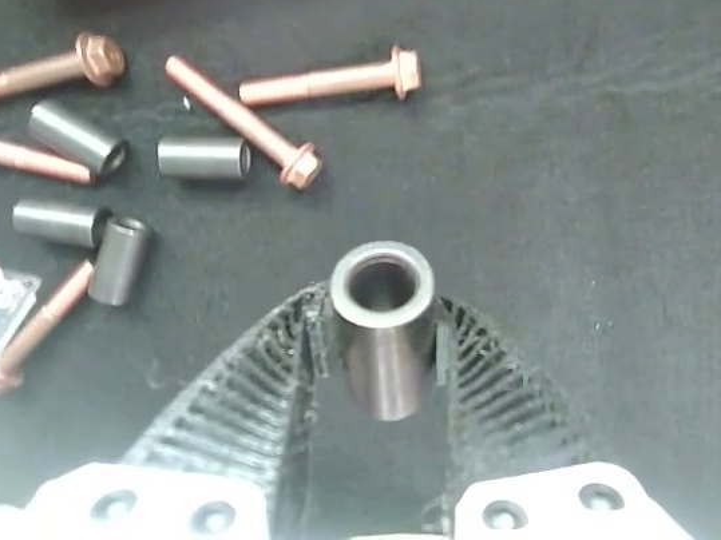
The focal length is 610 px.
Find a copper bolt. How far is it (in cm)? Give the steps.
Location: (300, 165)
Endpoints: (193, 67), (314, 179)
Apparent size = √((314 − 193)² + (179 − 67)²) = 165 px
Real size ≈ 7.1 cm
Distance = focal length × real size / apparent size = 610 × 7.1 / 165 = 26.2 cm
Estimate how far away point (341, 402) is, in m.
0.281
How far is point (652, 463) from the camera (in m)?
0.275
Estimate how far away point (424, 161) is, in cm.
26.4
